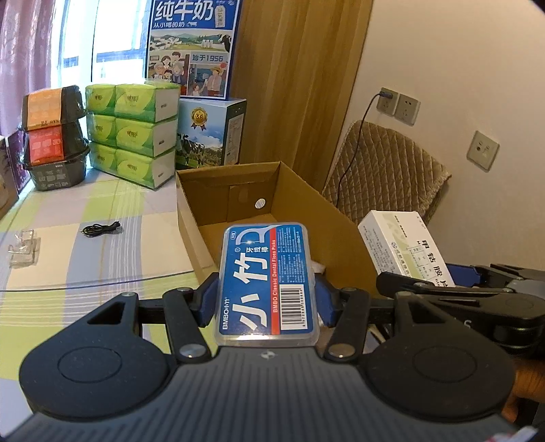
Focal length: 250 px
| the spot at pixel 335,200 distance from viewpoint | 948 mm |
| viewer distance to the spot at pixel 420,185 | 638 mm |
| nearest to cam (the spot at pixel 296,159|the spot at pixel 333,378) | the spot at pixel 333,378 |
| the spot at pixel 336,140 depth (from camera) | 1002 mm |
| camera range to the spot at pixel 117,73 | 1280 mm |
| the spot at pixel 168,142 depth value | 559 mm |
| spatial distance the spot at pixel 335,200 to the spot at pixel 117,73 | 1574 mm |
